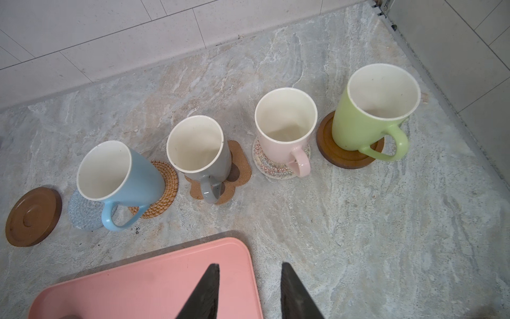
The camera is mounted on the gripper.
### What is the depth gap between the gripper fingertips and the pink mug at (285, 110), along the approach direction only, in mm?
219 mm.

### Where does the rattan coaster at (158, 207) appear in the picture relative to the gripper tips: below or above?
Above.

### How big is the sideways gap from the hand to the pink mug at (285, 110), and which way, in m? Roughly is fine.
Right 0.06 m.

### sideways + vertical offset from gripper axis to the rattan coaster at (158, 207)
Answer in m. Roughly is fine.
Left 0.17 m / down 0.12 m.

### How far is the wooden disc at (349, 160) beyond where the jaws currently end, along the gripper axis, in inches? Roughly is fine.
9 in.

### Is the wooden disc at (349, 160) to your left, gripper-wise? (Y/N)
N.

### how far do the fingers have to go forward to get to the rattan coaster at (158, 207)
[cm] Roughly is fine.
21 cm.

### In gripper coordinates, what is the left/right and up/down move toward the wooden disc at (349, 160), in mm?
Right 174 mm / down 36 mm.

